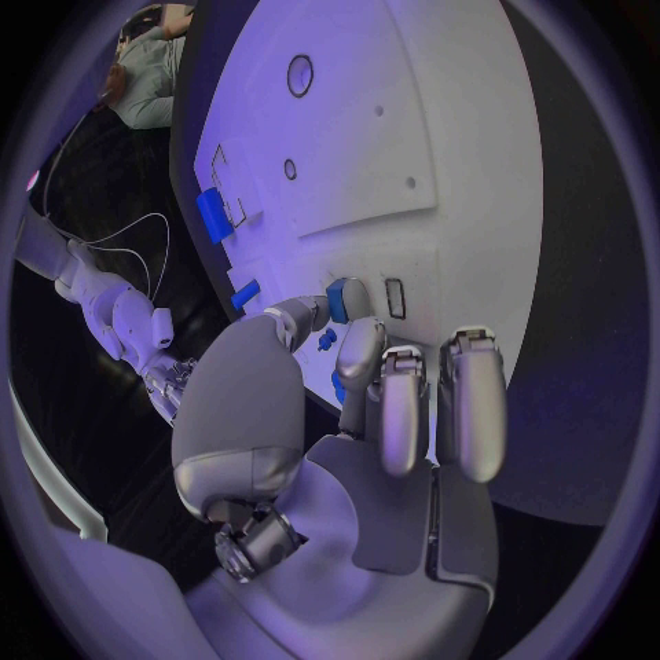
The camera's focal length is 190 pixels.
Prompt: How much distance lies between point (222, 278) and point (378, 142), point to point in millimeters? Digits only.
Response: 412

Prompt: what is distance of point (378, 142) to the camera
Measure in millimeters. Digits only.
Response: 74

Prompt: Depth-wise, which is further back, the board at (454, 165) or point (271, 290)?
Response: point (271, 290)

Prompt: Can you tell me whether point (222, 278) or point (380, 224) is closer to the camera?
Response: point (380, 224)

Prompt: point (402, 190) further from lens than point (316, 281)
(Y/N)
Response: N.

